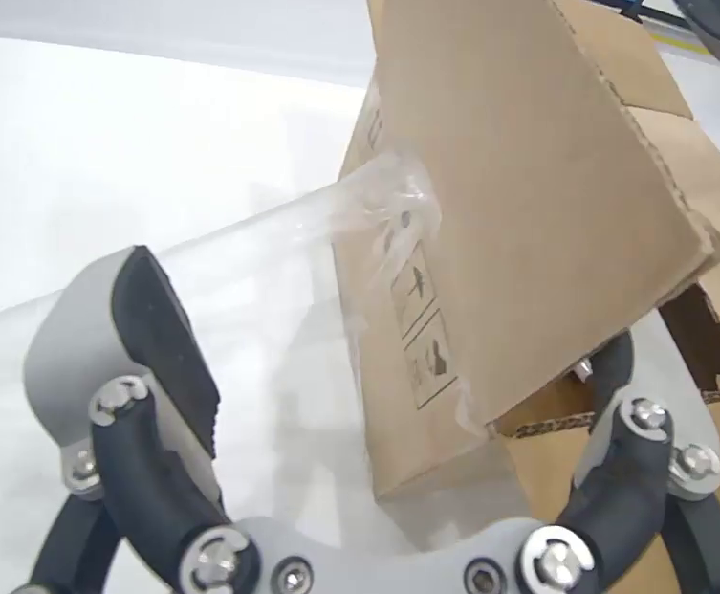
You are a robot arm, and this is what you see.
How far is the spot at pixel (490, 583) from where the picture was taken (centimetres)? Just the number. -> 6.4
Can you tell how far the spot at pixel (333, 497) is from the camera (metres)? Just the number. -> 0.303
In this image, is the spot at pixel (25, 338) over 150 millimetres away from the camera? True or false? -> True
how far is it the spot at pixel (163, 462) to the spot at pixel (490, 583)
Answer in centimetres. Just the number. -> 5.3
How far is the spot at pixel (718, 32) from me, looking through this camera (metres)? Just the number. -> 0.172
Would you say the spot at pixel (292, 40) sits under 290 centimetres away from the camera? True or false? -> True
